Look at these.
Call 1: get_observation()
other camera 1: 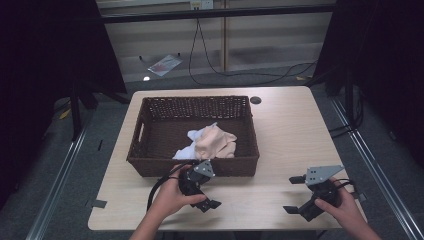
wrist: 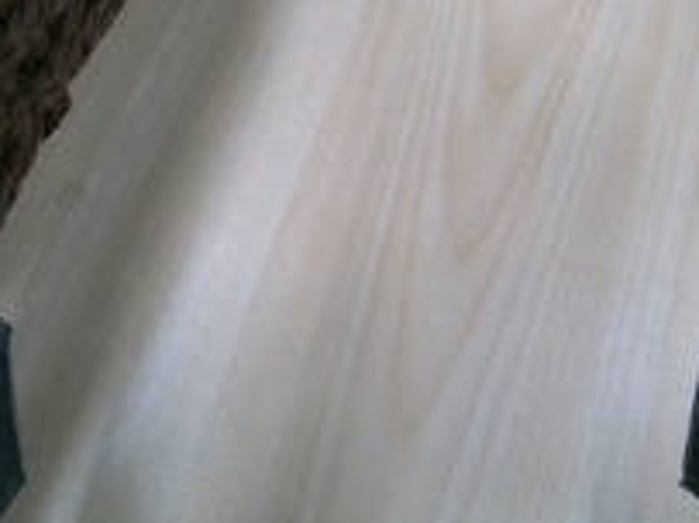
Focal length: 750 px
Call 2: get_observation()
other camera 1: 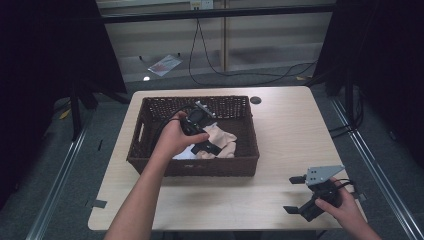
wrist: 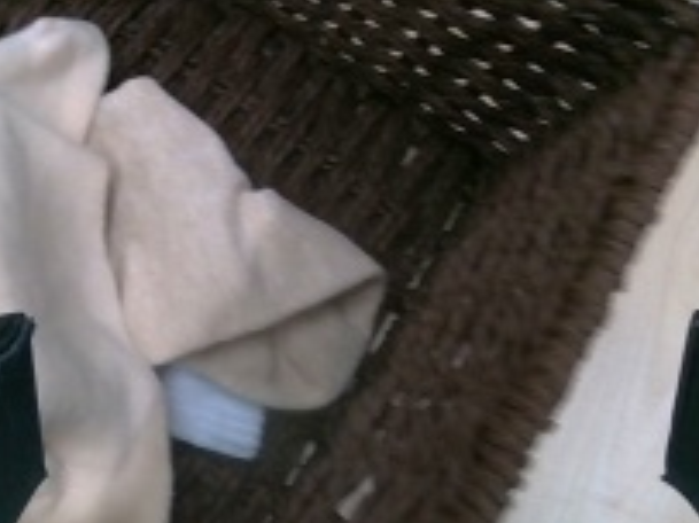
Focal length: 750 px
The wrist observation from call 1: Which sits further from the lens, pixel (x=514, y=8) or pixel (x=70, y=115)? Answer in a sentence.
Pixel (x=514, y=8) is deeper.
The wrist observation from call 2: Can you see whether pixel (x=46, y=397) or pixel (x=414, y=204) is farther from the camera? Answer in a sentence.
That would be pixel (x=414, y=204).
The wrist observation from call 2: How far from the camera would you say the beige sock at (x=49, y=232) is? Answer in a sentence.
Its depth is about 19.1 centimetres.
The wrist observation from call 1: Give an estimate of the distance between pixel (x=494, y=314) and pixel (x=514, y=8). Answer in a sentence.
They're about 8.0 centimetres apart.
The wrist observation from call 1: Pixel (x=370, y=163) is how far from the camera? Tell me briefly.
Estimated at 16.5 centimetres.
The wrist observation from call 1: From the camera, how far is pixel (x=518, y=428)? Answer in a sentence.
I'd say 15.0 centimetres.
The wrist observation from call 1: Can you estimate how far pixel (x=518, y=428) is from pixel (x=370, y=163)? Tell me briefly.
Estimated: 6.3 centimetres.
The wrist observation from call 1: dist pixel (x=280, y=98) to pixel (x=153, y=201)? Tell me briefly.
Roughly 3.8 centimetres.
